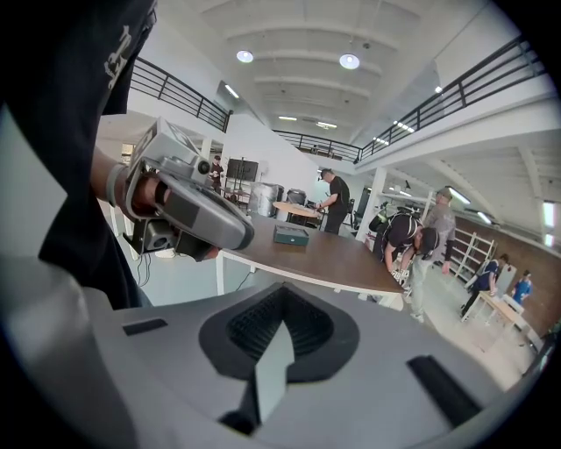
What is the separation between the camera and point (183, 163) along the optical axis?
12.5cm

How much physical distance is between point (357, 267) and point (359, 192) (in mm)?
6792

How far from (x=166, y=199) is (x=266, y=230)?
1005 millimetres

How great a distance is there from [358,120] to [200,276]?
9.120m

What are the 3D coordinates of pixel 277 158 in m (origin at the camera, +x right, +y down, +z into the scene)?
(-0.170, -2.404, 4.691)

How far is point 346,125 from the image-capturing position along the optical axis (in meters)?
6.534

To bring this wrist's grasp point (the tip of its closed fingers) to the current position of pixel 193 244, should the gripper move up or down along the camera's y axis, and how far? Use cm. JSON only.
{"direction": "up", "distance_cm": 2.6}

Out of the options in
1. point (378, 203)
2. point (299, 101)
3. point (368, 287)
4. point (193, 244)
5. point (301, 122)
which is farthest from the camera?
point (301, 122)

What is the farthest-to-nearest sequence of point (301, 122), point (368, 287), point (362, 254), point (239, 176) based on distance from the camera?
point (301, 122), point (239, 176), point (362, 254), point (368, 287)

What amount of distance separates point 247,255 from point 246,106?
8.627m

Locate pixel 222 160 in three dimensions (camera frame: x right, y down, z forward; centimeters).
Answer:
(-244.5, -251.6, 488.5)

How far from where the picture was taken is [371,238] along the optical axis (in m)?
3.316

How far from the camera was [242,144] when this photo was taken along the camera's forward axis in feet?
15.716

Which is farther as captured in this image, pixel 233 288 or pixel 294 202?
pixel 294 202

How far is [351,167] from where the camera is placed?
561.7 centimetres

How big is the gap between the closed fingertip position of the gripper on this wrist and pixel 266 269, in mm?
633

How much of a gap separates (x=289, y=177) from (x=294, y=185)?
0.353 metres

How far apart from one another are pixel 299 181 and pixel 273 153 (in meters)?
1.427

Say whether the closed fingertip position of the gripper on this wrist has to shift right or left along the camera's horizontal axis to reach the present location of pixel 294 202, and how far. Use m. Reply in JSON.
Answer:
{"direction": "right", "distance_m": 0.384}

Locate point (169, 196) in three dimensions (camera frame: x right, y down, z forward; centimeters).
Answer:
(-9.2, -2.1, 8.8)

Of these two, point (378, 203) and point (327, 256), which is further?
point (378, 203)

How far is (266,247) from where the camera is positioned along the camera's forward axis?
828mm

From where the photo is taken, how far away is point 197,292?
125.1 centimetres

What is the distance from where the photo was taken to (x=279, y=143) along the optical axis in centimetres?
458.6

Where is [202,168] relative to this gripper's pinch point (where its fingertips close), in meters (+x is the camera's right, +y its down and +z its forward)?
(-0.097, -0.122, 0.044)

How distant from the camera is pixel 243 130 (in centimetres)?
468.2

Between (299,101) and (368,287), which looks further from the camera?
(299,101)
